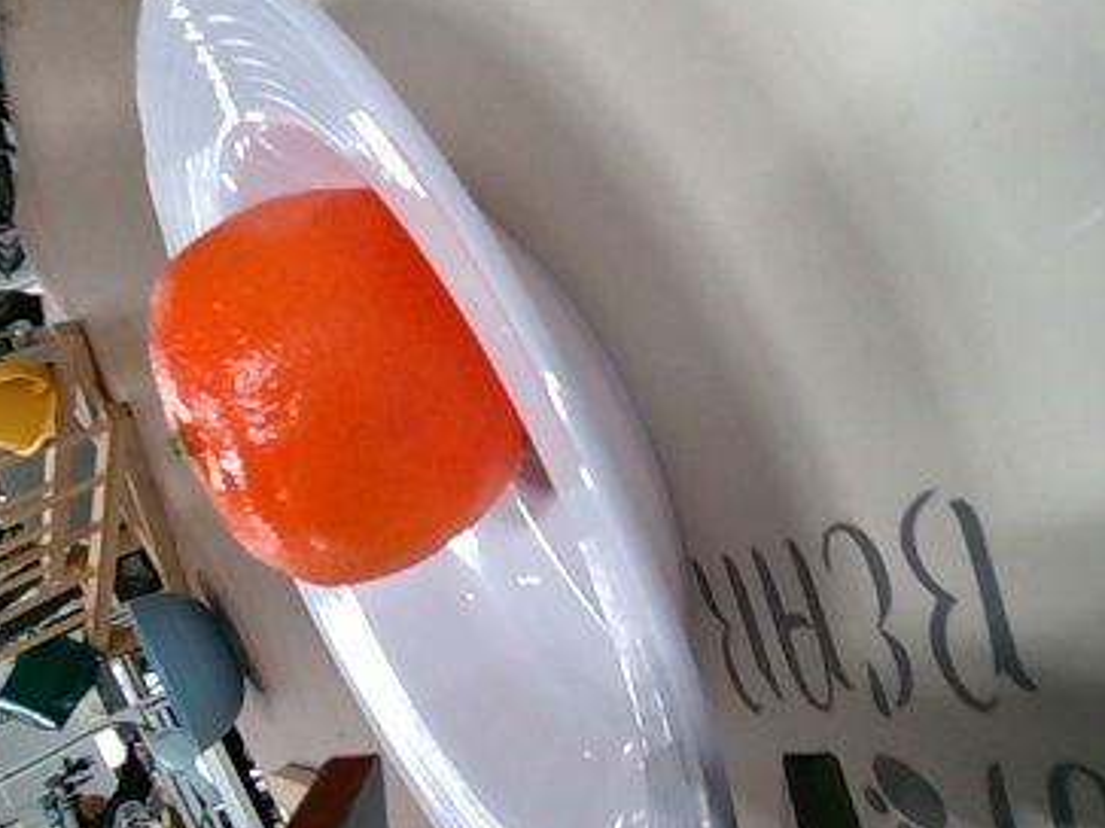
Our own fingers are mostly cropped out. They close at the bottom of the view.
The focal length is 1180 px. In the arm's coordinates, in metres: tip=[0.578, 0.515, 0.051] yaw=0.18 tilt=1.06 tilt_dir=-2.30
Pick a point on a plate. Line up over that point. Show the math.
Plate: at (519, 668)
Where the gripper would land: (819, 652)
Offset right in the image ≈ -0.079 m
Offset up in the image ≈ -0.077 m
Image right, in the arm's axes = (cos(yaw), sin(yaw)) = (cos(0.18), sin(0.18)) = (0.984, 0.179)
Image up, in the arm's axes = (-sin(yaw), cos(yaw)) = (-0.179, 0.984)
Move = offset right × image right + offset up × image up = -0.079 × (0.984, 0.179) + (-0.077) × (-0.179, 0.984) = (-0.064, -0.090) m
Goal = tip + move = (0.578, 0.515) + (-0.064, -0.090) = (0.514, 0.425) m
Distance to move = √((-0.064)² + (-0.090)²) = 0.110 m
Lined up to begin with (within 0.02 m)? 0.110 ≥ 0.02, so no
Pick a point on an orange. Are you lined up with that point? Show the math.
Orange: at (336, 403)
Where the gripper would land: (819, 652)
Offset right in the image ≈ -0.074 m
Offset up in the image ≈ 0.023 m
Image right, in the arm's axes = (cos(yaw), sin(yaw)) = (cos(0.18), sin(0.18)) = (0.984, 0.179)
Image up, in the arm's axes = (-sin(yaw), cos(yaw)) = (-0.179, 0.984)
Move = offset right × image right + offset up × image up = -0.074 × (0.984, 0.179) + 0.023 × (-0.179, 0.984) = (-0.077, 0.009) m
Goal = tip + move = (0.578, 0.515) + (-0.077, 0.009) = (0.501, 0.524) m
Distance to move = √((-0.077)² + 0.009²) = 0.078 m
Lined up (within 0.02 m)? 0.078 ≥ 0.02, so no
